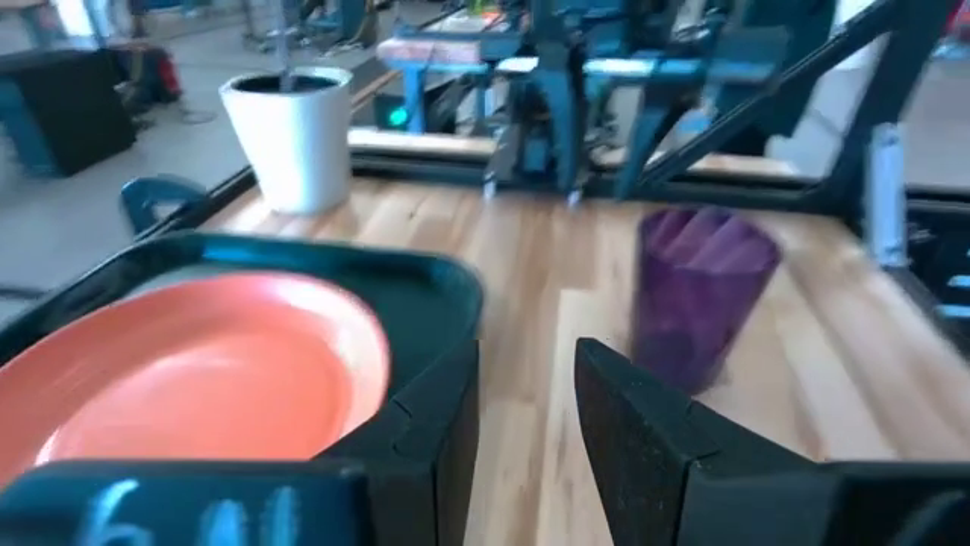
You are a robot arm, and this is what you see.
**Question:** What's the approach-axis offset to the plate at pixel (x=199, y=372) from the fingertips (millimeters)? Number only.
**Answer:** 216

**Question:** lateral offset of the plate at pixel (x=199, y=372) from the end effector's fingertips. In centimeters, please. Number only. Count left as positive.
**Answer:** 22.3

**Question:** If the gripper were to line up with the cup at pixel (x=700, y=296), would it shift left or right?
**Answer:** right

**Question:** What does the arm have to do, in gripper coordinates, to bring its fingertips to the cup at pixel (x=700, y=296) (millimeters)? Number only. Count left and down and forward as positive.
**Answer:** -117, 56, 177

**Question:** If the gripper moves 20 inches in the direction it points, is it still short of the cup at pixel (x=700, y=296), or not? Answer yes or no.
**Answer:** no

